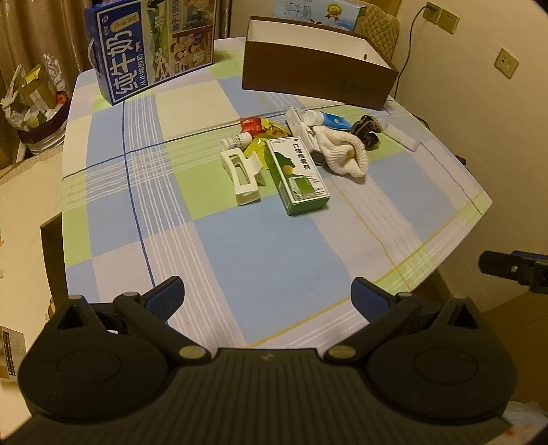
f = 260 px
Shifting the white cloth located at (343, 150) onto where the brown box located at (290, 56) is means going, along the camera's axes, 69 mm left, 224 mm up and 75 mm forward.
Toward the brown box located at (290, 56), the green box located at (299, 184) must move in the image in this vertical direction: up.
